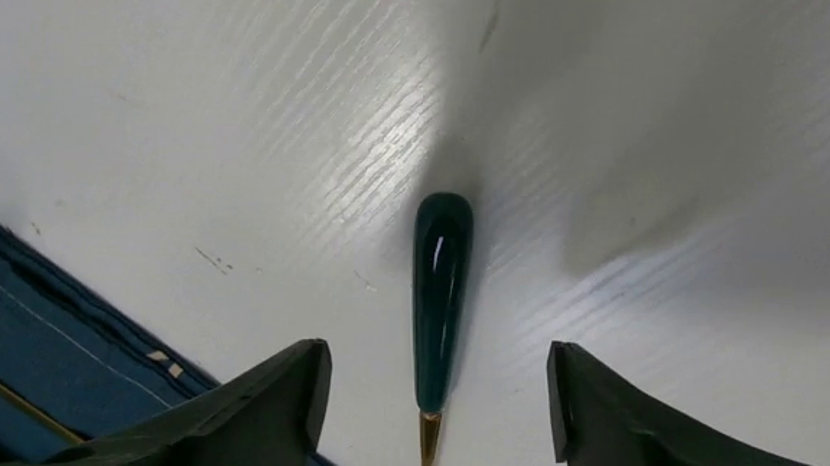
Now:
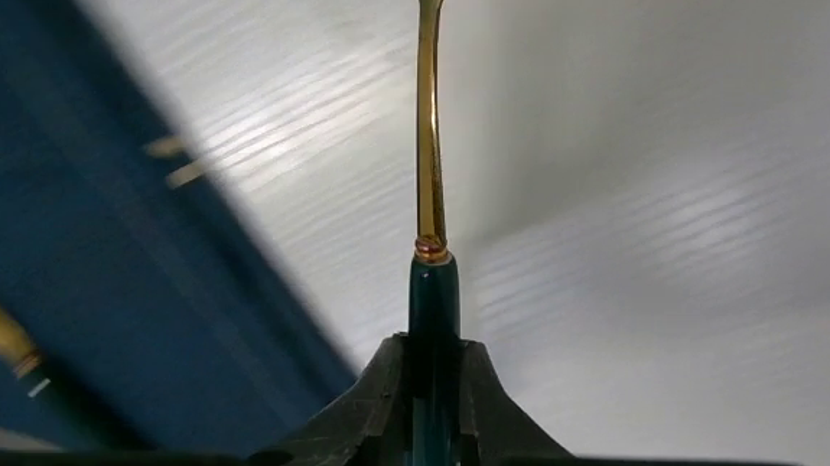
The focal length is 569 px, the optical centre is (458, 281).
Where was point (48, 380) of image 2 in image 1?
out of view
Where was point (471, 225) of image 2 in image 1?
[379, 366]
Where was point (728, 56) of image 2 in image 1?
[512, 213]
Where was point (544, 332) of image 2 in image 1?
[475, 432]
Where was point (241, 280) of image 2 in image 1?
hidden
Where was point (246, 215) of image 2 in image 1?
hidden
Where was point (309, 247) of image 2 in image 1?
hidden
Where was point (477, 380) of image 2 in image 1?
on the gripper
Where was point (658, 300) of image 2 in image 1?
hidden
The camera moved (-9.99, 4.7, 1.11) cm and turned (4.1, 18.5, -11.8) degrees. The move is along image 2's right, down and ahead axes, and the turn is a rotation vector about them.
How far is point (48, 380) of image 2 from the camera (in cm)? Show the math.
In image 1: out of view, so can't triangulate
Estimated depth ≈ 20.5 cm
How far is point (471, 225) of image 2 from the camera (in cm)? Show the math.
In image 1: (379, 366)
Lens distortion: small
Without the rotation = (379, 366) rotated by (-4.1, -18.5, 11.8) degrees = (151, 379)
Shift in x = 151 - 471 = -320 px
Pixels from centre = 151 - 458 = -307 px
Depth = (focal length * move right - pixels from centre * move ahead) / shift = (569 * (-9.99) - (-307) * 1.11) / (-320) = (-5684.31 - (-340.77)) / (-320) = -5343.54 / (-320) = 16.7 cm
